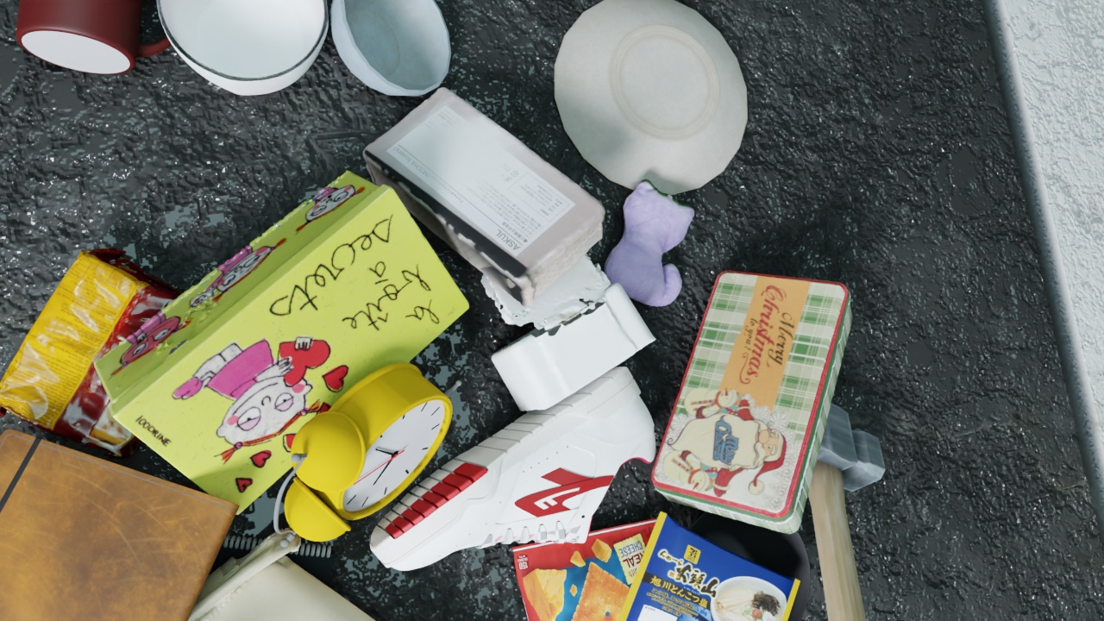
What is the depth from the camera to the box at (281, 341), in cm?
55.0
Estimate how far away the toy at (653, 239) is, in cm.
68.4
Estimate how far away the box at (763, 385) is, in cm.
63.9
